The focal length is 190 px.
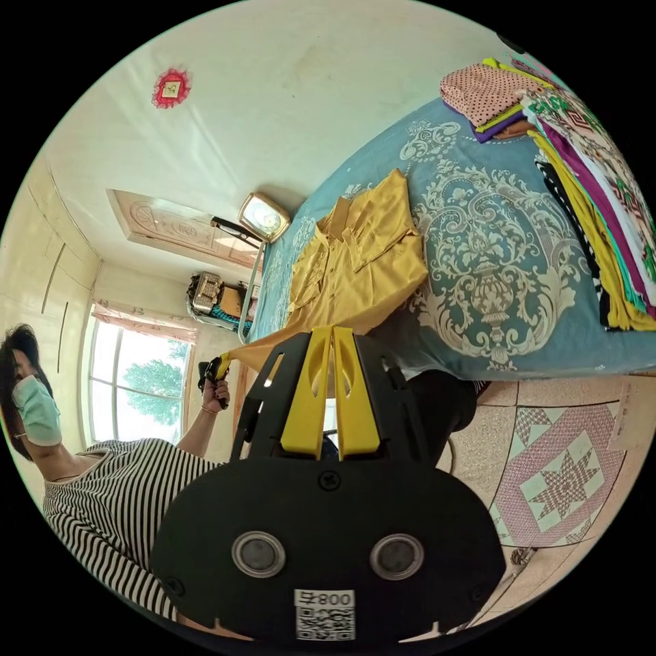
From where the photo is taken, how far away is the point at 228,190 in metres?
0.992

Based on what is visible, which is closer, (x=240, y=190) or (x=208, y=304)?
(x=240, y=190)

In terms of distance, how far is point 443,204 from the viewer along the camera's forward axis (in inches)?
12.90

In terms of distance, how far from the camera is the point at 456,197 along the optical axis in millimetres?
302

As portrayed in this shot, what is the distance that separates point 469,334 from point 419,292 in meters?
0.130

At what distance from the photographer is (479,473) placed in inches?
19.30

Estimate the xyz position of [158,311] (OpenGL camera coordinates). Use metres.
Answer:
(-2.810, 0.365, -2.370)

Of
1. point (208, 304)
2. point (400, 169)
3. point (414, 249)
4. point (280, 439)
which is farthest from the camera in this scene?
point (208, 304)

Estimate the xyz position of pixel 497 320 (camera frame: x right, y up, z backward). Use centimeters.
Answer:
(24.8, 2.0, -22.3)

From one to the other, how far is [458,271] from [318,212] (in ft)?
2.705

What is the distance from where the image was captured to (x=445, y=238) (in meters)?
0.319

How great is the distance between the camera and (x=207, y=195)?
3.314 ft

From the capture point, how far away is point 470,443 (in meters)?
0.572

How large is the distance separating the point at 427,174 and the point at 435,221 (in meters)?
0.183

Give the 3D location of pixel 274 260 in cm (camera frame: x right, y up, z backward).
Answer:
(-40.6, 52.8, -127.4)

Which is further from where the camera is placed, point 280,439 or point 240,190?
point 240,190

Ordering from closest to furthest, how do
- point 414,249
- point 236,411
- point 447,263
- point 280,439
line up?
point 280,439, point 447,263, point 414,249, point 236,411

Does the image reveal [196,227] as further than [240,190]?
Yes

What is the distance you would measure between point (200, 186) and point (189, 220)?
1.970 ft

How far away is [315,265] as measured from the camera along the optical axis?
2.445ft

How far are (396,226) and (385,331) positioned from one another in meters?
0.266

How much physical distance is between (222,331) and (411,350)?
10.974ft

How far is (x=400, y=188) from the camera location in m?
0.426
